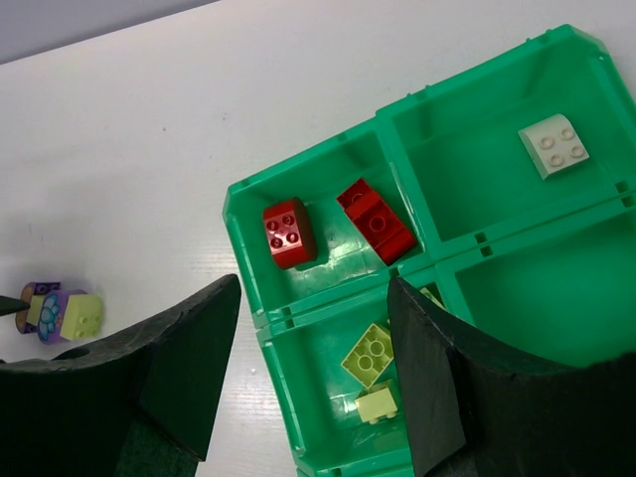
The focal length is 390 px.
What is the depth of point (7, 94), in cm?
55.0
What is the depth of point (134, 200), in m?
0.46
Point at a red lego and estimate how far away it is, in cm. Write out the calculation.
Position in the image: (285, 219)
Endpoints: (281, 203), (298, 264)
Apparent size = sqrt((298 - 281)^2 + (264 - 203)^2) = 63 px
True size: about 5.8 cm
Distance = focal length * true size / apparent size = 390 * 5.8 / 63 = 35.9 cm
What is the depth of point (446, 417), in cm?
7.3
